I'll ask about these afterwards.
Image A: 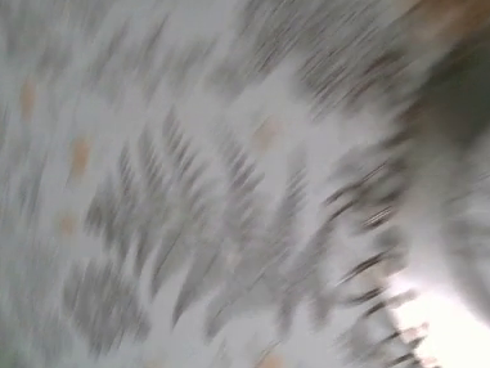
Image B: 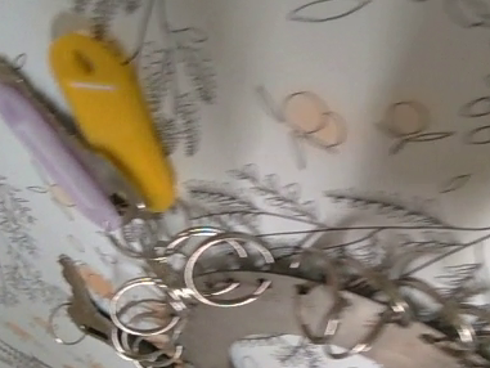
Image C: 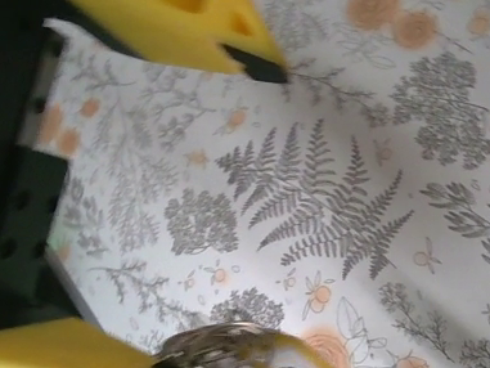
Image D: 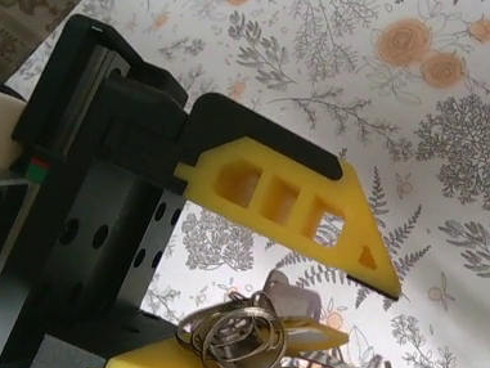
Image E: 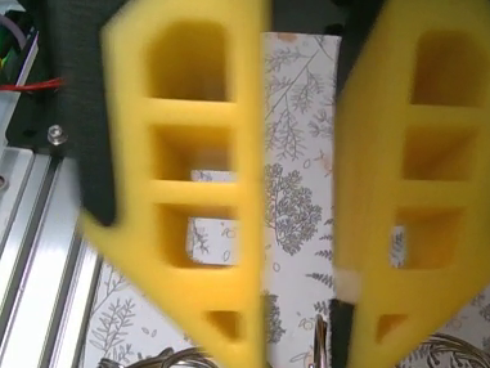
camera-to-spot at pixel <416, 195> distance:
72 mm.
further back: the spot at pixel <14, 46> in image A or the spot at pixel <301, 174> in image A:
The spot at pixel <14, 46> in image A.
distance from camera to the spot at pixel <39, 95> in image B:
137 mm.
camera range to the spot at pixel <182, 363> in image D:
129 mm.
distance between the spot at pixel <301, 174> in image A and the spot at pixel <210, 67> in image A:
64 mm.
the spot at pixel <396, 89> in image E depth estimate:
68 mm.
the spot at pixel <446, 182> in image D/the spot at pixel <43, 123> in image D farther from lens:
The spot at pixel <446, 182> in image D.
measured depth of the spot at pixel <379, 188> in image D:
336 mm.
